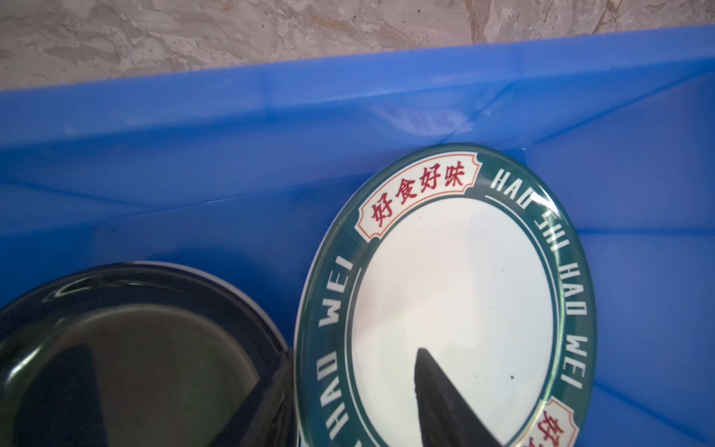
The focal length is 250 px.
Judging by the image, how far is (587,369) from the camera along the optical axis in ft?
0.462

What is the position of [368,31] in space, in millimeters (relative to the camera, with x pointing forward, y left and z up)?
(173, -9, 121)

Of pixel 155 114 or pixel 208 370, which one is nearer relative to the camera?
pixel 155 114

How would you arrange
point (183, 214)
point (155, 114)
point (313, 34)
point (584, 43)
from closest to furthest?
point (155, 114), point (584, 43), point (183, 214), point (313, 34)

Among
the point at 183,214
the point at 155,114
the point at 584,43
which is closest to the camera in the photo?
the point at 155,114

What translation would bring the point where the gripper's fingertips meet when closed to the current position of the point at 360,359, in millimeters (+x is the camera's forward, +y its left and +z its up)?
(21, -3, -9)

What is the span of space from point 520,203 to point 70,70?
26.1cm

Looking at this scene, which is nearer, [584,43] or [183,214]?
[584,43]

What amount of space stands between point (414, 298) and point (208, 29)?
0.634ft

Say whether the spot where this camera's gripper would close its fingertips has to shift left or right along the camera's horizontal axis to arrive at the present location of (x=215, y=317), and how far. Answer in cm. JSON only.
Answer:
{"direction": "left", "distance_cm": 6.4}

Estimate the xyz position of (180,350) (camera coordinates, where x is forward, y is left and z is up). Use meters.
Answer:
(0.118, 0.082, -0.058)

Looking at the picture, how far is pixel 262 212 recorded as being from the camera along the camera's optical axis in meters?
0.150

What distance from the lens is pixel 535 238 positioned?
14.1cm

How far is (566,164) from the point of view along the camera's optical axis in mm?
158

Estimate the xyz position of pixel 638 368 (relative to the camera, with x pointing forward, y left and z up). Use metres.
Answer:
(0.139, -0.157, -0.077)

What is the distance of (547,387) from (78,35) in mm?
327

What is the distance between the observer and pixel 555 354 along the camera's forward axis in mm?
144

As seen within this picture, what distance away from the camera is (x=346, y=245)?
107mm

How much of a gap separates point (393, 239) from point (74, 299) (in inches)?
5.49

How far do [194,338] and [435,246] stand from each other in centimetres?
12.4

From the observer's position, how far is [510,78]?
0.250ft

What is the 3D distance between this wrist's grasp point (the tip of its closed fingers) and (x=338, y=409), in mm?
28

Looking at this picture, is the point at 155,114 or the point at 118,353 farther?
the point at 118,353

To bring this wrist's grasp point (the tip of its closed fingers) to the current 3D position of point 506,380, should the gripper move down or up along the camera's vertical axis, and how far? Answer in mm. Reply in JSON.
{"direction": "down", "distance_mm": 34}

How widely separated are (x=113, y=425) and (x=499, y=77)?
0.669ft

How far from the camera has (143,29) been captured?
149 millimetres

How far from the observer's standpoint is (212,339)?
0.118m
